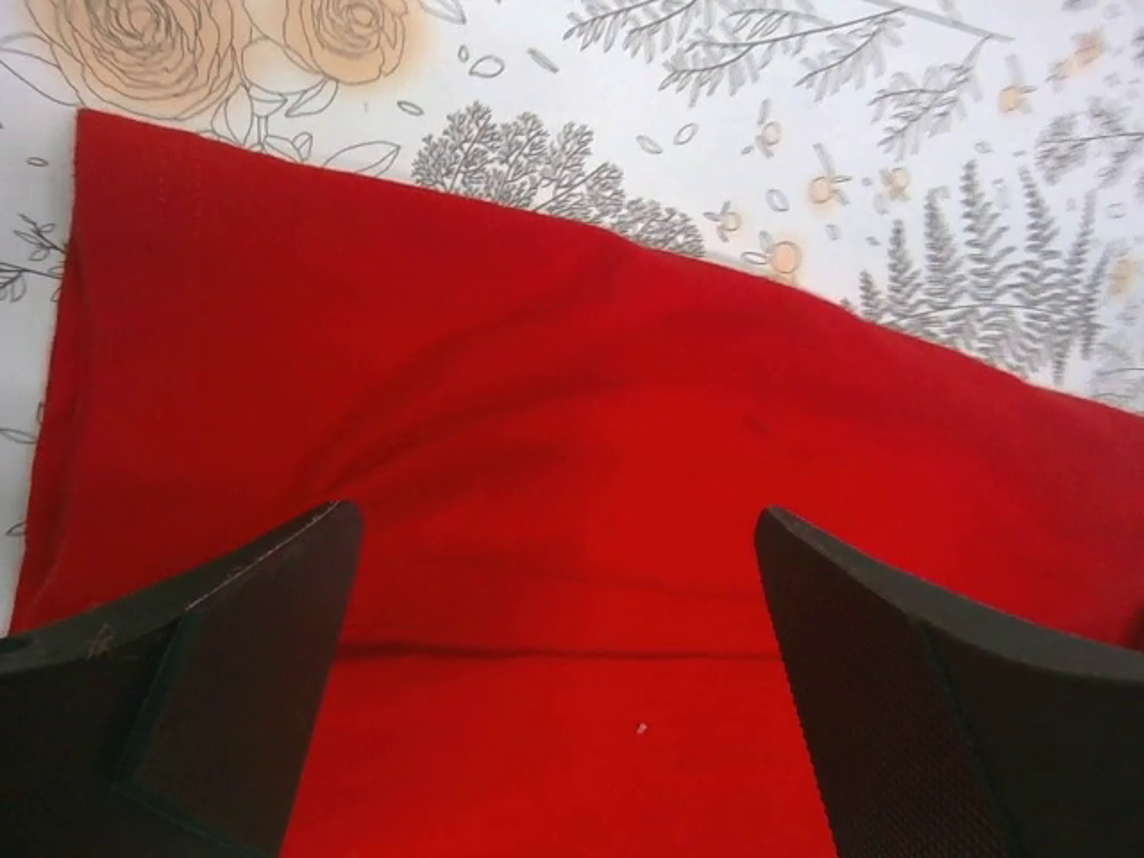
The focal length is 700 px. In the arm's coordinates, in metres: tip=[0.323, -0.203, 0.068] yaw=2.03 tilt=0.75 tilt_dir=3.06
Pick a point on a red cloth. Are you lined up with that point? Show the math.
Red cloth: pixel (562, 415)
Spot straight below the gripper: (474, 459)
Gap right in the picture ≈ 0.027 m
Gap up in the picture ≈ 0.010 m
Picture right, in the arm's axes = (cos(yaw), sin(yaw)) = (cos(2.03), sin(2.03)) = (-0.443, 0.896)
Picture up, in the arm's axes = (-sin(yaw), cos(yaw)) = (-0.896, -0.443)
Move = gap right * picture right + gap up * picture up = 0.027 * (-0.443, 0.896) + 0.010 * (-0.896, -0.443) = (-0.021, 0.020) m
New position = tip + move = (0.323, -0.203) + (-0.021, 0.020) = (0.302, -0.183) m
Distance to move = sqrt((-0.021)^2 + 0.020^2) = 0.029 m
Lined up (within 0.02 m)? 0.029 >= 0.02, so no
